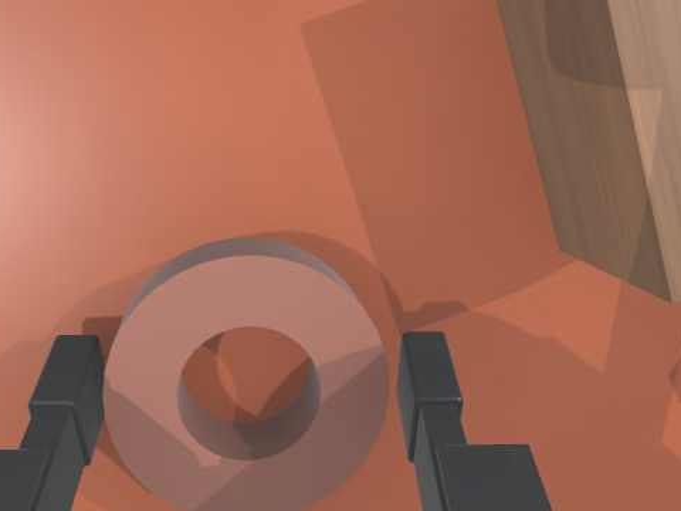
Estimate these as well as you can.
Question: Lateral shift needed to align the end effector with the block? In millimetres, please. Leave out the unit. Count left as positive.
Answer: -72

Question: How far forward along the gripper's pointing direction does point (546,84) sit relative to the gripper's fingertips? In millimetres, please. Leave out the unit.
Answer: 24

Question: What distance along the pointing axis separates the jaws from point (393,271)? In millimetres, please. Leave out the unit.
Answer: 20

